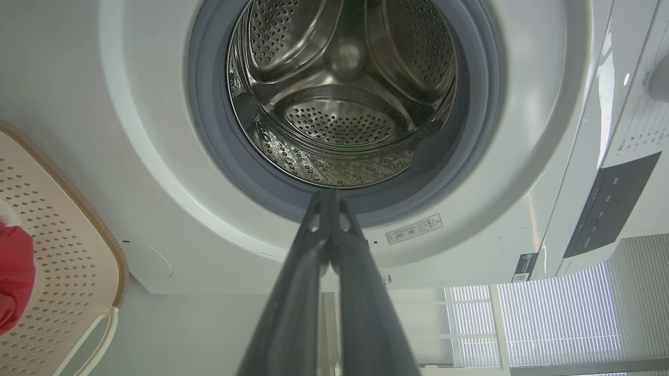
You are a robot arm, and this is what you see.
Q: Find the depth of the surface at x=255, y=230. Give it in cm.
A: About 40.9 cm.
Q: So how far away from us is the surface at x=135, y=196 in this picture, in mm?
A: About 364 mm.
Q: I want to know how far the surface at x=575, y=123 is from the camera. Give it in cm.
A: About 25.5 cm.
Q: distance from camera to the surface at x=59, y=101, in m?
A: About 0.288 m.
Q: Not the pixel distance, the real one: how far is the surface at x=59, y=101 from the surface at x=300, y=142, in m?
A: About 0.496 m.
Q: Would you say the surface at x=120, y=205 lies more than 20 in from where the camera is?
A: No.
